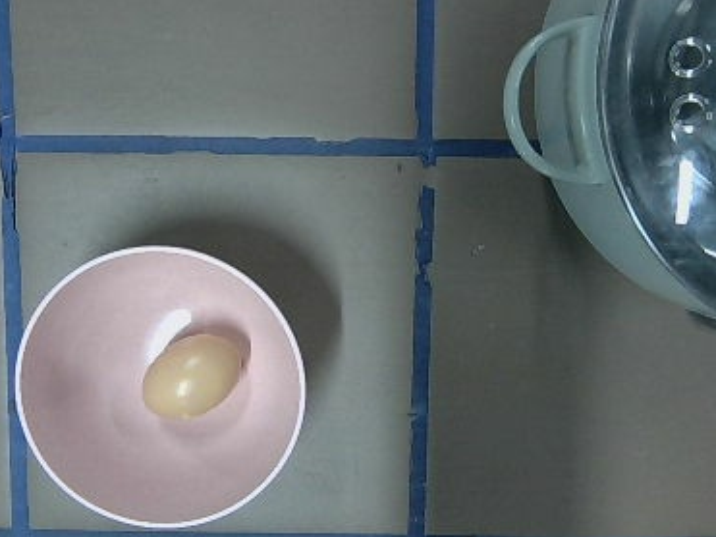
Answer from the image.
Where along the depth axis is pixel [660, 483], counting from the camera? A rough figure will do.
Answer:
54 centimeters
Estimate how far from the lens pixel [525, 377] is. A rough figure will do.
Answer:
53 centimeters
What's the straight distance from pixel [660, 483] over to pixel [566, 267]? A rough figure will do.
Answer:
14 centimeters
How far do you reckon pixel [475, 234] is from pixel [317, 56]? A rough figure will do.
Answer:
14 centimeters
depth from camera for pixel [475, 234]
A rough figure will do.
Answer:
52 centimeters
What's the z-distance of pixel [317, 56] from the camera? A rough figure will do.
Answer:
50 centimeters
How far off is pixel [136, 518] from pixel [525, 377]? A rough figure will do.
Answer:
23 centimeters
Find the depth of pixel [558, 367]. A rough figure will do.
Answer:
53 centimeters
